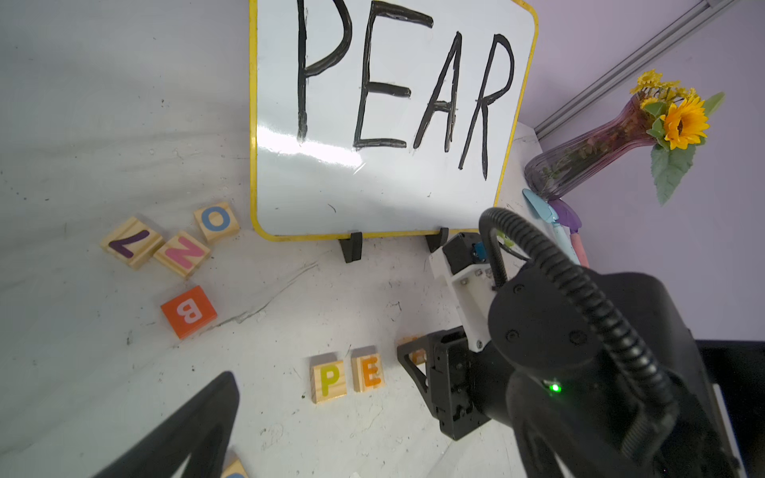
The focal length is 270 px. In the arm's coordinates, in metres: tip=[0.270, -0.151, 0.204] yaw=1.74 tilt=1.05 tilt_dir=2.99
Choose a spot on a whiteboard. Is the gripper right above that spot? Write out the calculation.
Whiteboard: at (341, 176)
Spot straight below the gripper: (274, 389)
Gap right in the image ≈ 0.023 m
Gap up in the image ≈ 0.187 m
Image right, in the arm's axes = (cos(yaw), sin(yaw)) = (cos(1.74), sin(1.74)) = (-0.168, 0.986)
Image up, in the arm's axes = (-sin(yaw), cos(yaw)) = (-0.986, -0.168)
Move = gap right · image right + gap up · image up = 0.023 · (-0.168, 0.986) + 0.187 · (-0.986, -0.168) = (-0.188, -0.009) m
New position = tip + move = (0.270, -0.151) + (-0.188, -0.009) = (0.082, -0.160) m
Distance to move = √((-0.188)² + (-0.009)²) = 0.188 m
Lined up (within 0.02 m)? 0.188 ≥ 0.02, so no
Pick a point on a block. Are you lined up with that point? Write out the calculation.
Block: at (131, 243)
Spot straight below the gripper: (274, 389)
Gap right in the image ≈ -0.132 m
Gap up in the image ≈ 0.098 m
Image right, in the arm's axes = (cos(yaw), sin(yaw)) = (cos(1.74), sin(1.74)) = (-0.168, 0.986)
Image up, in the arm's axes = (-sin(yaw), cos(yaw)) = (-0.986, -0.168)
Move = gap right · image right + gap up · image up = -0.132 · (-0.168, 0.986) + 0.098 · (-0.986, -0.168) = (-0.074, -0.147) m
New position = tip + move = (0.270, -0.151) + (-0.074, -0.147) = (0.196, -0.298) m
Distance to move = √((-0.074)² + (-0.147)²) = 0.165 m
Lined up (within 0.02 m)? 0.165 ≥ 0.02, so no
